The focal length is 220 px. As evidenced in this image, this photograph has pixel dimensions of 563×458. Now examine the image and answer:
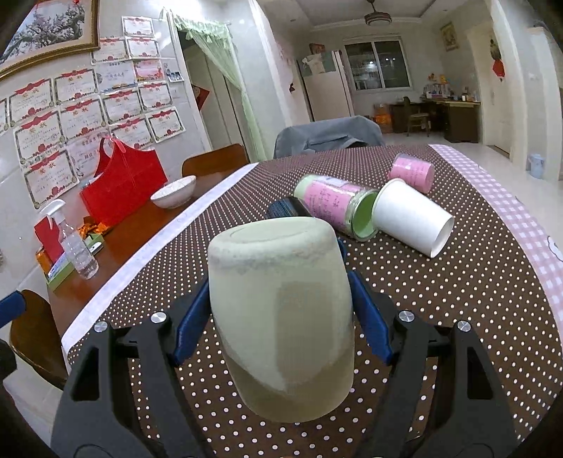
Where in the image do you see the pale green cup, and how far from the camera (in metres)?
(282,324), 0.078 metres

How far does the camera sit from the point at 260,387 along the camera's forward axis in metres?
0.079

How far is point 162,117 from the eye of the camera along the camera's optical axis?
3.710 ft

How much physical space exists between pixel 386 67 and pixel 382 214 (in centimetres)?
502.3

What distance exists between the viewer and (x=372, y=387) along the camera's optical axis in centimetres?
11.3

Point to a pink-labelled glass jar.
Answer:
[338, 208]

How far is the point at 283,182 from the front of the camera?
1.766ft

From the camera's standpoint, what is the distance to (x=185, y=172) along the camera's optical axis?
1116 millimetres

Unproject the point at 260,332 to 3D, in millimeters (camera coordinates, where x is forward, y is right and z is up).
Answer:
(78, -9, -45)

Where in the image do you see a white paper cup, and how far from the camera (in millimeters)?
(412, 217), 204 millimeters

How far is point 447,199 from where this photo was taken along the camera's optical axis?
28.3 cm

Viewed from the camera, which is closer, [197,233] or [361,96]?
[197,233]

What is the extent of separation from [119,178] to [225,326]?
3.031ft

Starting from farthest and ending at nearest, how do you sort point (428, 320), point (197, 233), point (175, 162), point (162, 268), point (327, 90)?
point (327, 90) → point (175, 162) → point (197, 233) → point (162, 268) → point (428, 320)

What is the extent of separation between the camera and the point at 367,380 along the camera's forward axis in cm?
12.0

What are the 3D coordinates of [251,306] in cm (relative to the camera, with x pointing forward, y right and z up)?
(7.9, -1.2, -3.4)

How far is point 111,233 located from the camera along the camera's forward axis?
2.029ft

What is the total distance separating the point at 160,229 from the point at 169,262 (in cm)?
19.7

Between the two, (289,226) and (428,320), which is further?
(428,320)

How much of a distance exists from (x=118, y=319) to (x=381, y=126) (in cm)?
478.4

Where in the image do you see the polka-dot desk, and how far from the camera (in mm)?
(457, 299), 145 mm

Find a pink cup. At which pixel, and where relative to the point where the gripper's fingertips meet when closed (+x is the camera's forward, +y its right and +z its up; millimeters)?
(412, 173), offset (179, 213, 111)
